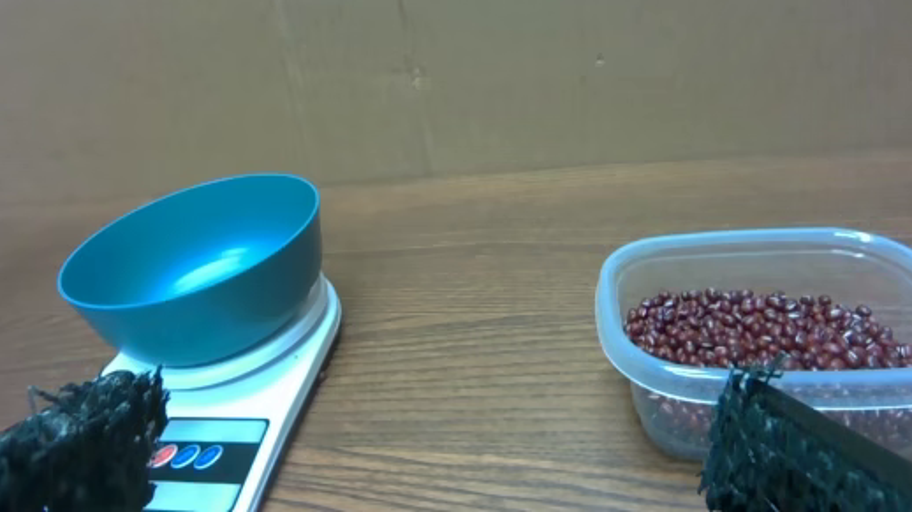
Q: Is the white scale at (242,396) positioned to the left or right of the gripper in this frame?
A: left
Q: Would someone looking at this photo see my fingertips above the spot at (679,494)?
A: yes
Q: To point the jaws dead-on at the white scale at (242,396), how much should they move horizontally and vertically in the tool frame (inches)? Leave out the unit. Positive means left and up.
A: (4.8, -7.2)
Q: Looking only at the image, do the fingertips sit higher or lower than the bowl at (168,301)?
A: lower
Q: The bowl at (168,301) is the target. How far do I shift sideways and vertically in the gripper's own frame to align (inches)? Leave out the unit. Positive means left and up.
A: (5.8, -4.2)
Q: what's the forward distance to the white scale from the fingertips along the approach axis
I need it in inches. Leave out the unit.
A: 7.4
